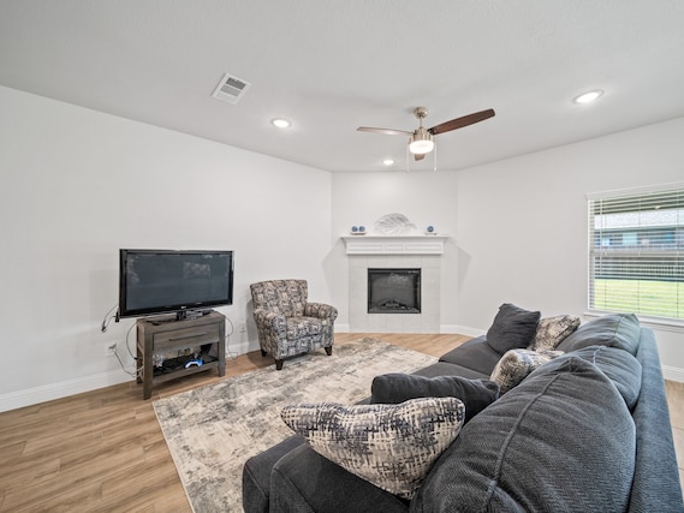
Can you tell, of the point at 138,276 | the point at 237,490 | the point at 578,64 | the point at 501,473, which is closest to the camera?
the point at 501,473

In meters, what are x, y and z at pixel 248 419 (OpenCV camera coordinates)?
(-0.71, 1.25, 2.22)

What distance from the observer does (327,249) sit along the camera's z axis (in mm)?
4737

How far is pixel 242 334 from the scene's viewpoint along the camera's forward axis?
12.4 ft

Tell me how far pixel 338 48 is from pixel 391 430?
217 cm

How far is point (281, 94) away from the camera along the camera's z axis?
2.45 metres

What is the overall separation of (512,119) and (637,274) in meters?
2.21

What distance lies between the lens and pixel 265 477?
106 cm

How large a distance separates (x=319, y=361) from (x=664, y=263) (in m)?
3.85

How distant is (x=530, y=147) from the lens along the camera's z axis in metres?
3.54

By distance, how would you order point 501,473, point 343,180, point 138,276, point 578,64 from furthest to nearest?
point 343,180, point 138,276, point 578,64, point 501,473

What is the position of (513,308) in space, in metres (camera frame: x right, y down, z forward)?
(1.51, 0.45, 2.43)

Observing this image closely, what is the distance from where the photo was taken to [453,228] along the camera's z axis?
4619 mm

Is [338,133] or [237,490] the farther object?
[338,133]

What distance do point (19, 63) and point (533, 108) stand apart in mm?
4128

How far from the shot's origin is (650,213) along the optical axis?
2.91 meters

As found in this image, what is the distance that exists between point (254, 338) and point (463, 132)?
11.9ft

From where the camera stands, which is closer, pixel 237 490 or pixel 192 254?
pixel 237 490

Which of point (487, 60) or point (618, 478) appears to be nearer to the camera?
point (618, 478)

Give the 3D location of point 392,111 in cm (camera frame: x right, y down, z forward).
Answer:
(49, -137, 267)

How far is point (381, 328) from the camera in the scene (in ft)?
15.2

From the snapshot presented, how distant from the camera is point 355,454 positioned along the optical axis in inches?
30.0

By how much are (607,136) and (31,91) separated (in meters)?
5.69
